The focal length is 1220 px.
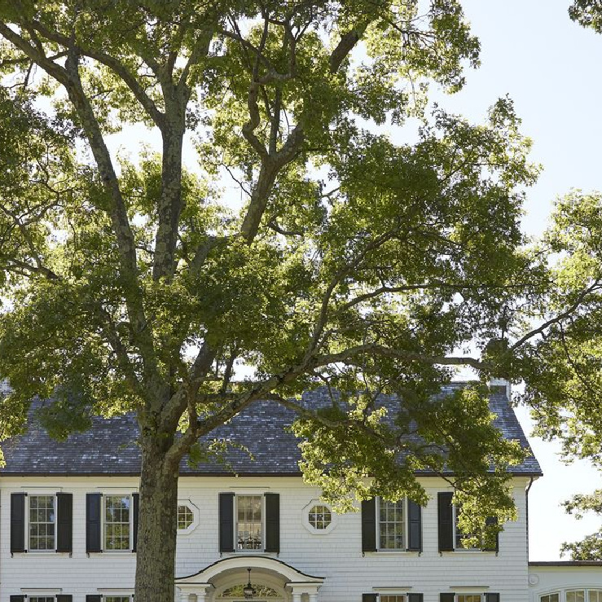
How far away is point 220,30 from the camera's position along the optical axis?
54.7 ft

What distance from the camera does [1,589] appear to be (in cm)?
3222

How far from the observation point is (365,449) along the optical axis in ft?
69.3

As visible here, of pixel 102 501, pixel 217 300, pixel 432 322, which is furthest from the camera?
pixel 102 501

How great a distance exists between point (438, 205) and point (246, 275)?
10.6ft

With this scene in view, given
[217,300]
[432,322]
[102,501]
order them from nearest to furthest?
[217,300] < [432,322] < [102,501]

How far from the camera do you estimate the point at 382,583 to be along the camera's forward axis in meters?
32.9

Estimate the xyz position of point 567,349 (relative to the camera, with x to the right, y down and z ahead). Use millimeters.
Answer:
(4195, 757, 19262)

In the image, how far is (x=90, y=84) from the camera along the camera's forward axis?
71.9 feet

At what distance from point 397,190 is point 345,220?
1.37 meters

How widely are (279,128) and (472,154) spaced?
156 inches

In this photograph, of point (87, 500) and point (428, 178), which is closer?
point (428, 178)

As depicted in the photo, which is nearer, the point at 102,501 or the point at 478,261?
the point at 478,261

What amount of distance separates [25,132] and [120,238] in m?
2.19

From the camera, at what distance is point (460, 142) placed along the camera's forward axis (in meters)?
17.9

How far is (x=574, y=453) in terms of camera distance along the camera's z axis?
99.2 ft

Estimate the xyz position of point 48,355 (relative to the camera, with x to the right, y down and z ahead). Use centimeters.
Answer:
(-343, 74, 1660)

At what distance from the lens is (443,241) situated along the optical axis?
18.3 metres

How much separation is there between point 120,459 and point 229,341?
17299mm

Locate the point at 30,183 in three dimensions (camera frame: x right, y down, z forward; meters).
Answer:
(-4.38, -1.90, 19.89)

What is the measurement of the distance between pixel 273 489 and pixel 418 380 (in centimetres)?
1365

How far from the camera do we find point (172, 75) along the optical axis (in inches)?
789

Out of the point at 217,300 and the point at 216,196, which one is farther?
the point at 216,196
